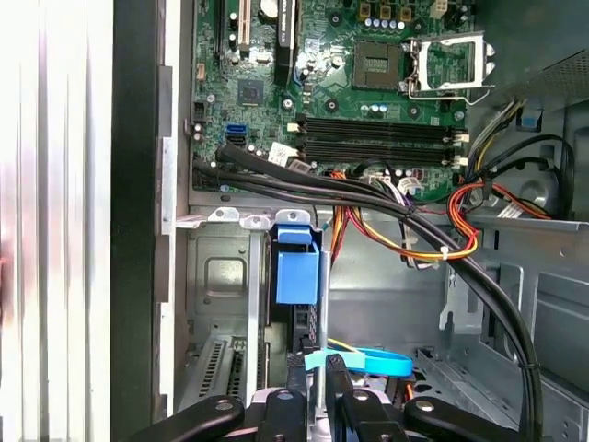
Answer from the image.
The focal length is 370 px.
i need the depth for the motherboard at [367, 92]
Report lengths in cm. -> About 32.3 centimetres.
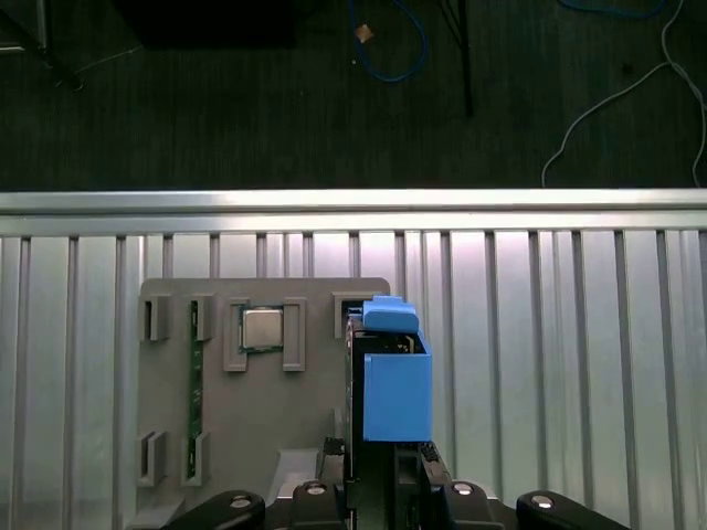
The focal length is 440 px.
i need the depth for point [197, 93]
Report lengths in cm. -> About 120.1 centimetres.
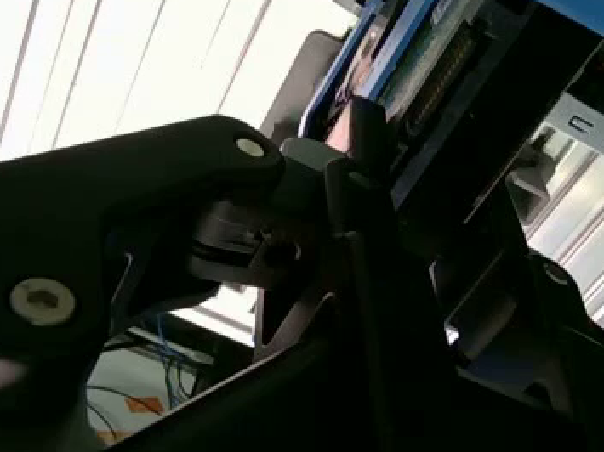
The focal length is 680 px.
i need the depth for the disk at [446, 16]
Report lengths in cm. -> About 14.0 centimetres.
